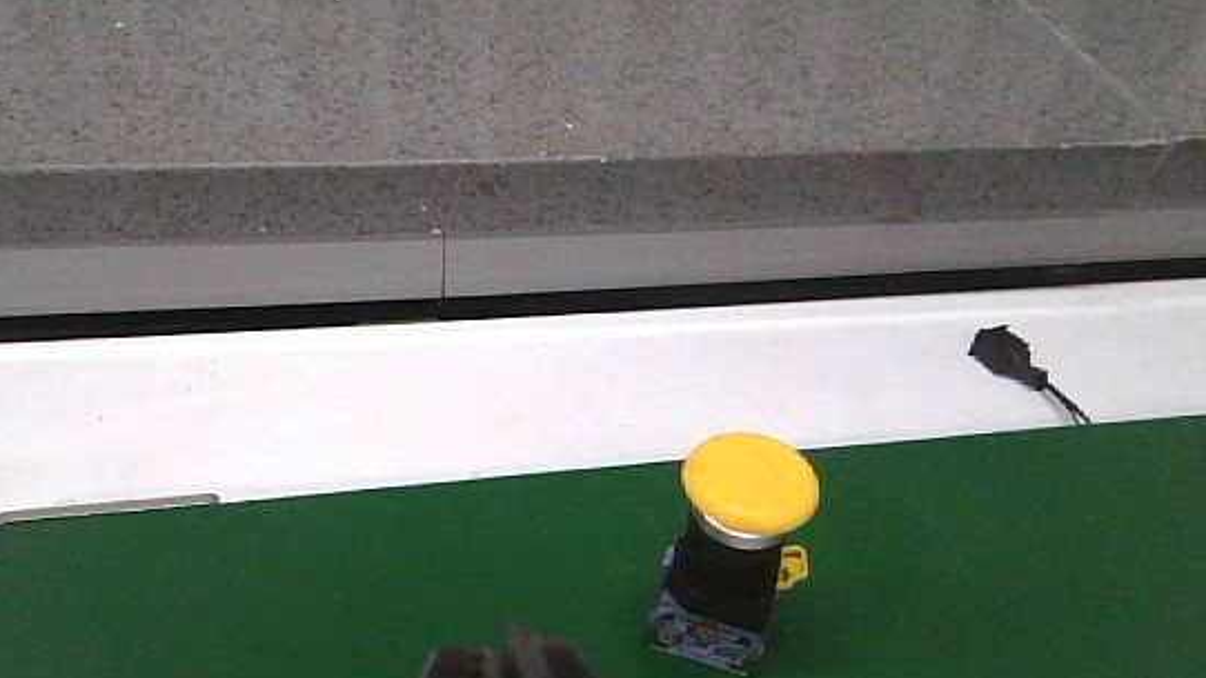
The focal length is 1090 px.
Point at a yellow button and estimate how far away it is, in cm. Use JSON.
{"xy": [748, 481], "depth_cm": 30.7}
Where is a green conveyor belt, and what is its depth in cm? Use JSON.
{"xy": [185, 676], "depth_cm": 33.9}
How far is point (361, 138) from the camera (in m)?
0.523
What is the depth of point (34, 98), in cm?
53.1
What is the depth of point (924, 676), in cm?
35.1
